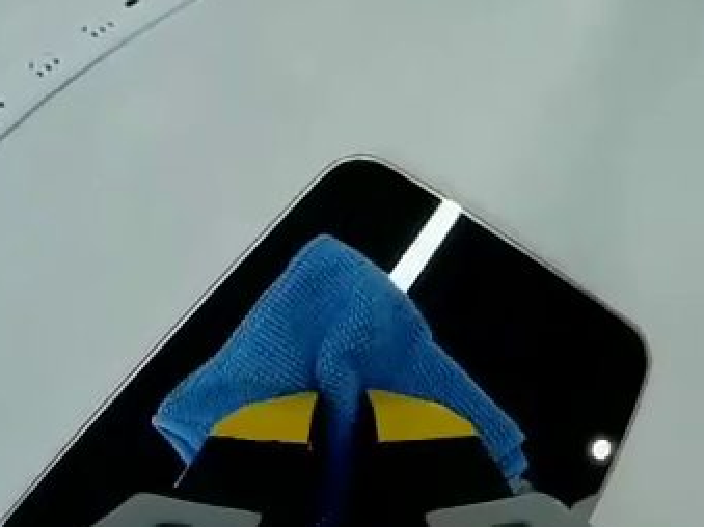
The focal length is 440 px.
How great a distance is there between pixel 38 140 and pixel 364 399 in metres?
0.20

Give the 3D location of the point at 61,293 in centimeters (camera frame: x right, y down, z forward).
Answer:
(-11.7, 1.6, 15.0)

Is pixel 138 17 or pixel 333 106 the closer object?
pixel 333 106

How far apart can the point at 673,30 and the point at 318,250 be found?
1.361 feet

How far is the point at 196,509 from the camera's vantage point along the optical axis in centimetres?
6.6

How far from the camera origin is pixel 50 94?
0.19 m

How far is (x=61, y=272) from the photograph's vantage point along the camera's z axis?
15.3cm

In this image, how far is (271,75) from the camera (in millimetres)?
205

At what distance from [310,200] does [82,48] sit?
183mm

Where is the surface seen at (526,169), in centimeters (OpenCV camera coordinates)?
(8.5, -4.3, 19.6)

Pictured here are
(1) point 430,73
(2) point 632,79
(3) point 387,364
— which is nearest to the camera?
(3) point 387,364

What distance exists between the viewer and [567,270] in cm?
17.5

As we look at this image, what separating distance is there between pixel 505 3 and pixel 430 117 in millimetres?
144

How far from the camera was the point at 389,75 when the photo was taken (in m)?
0.21

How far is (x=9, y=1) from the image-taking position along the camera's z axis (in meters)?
0.23

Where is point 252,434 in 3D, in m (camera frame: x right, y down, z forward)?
(-0.022, 0.040, 0.093)

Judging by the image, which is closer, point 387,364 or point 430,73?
point 387,364

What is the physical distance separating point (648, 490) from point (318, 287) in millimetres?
166

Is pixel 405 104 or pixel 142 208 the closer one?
pixel 142 208

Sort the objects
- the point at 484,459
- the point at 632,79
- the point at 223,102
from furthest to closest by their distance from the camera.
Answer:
the point at 632,79
the point at 223,102
the point at 484,459

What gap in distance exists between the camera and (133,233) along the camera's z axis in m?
0.16

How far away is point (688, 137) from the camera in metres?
0.23
